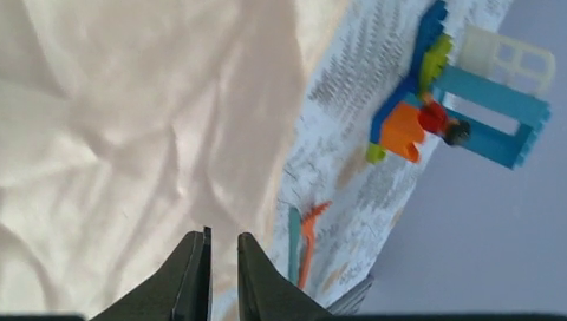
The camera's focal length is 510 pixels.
- how far is it the surface at (562, 34) to the surface at (110, 295)
(in meters) Roughly is fine.
- The surface at (562, 34) and the surface at (110, 295) sit about 0.77 m from each other.
- between the surface at (130, 87) and the surface at (337, 257) which is further from camera
- When the surface at (130, 87) and the surface at (337, 257) are compared by camera distance, the farther is the surface at (337, 257).
- Figure out whether the surface at (516, 242) or the surface at (110, 295) is nearer the camera.
- Of the surface at (110, 295) and the surface at (516, 242), the shallower in depth is the surface at (110, 295).
- How far is the surface at (311, 183) from me, looking through this camera (meters)? Roughly is fine.
- The distance from the camera to the surface at (311, 183) is 0.41 m.
- Depth estimate for the surface at (525, 228), please. (in meters) Roughly is fine.
- The surface at (525, 228) has a depth from the camera of 0.82 m.
- Depth estimate for the surface at (562, 34), please. (in meters) Roughly is fine.
- Relative to the camera, the surface at (562, 34) sits at a depth of 0.78 m.
- If you measured straight from the surface at (130, 87) to the surface at (311, 183) with a ruler, what would you get (meters)? Roughly is fine.
- The distance of the surface at (130, 87) from the surface at (311, 183) is about 0.24 m.
- Give the 3D distance separating the surface at (516, 242) and the surface at (337, 257). (in meters) Roughly is fine.
- The estimated distance from the surface at (337, 257) to the surface at (516, 242) is 0.36 m.
